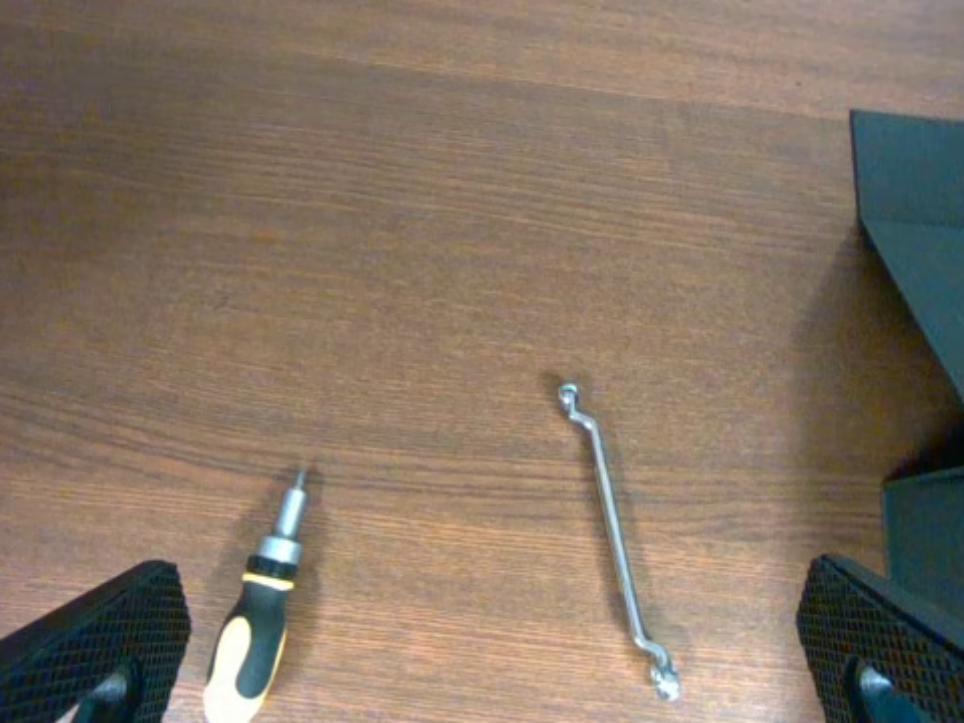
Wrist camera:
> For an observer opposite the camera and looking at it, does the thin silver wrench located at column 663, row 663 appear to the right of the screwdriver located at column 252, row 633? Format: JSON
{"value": "no"}
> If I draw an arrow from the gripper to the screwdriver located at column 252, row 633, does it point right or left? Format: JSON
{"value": "left"}
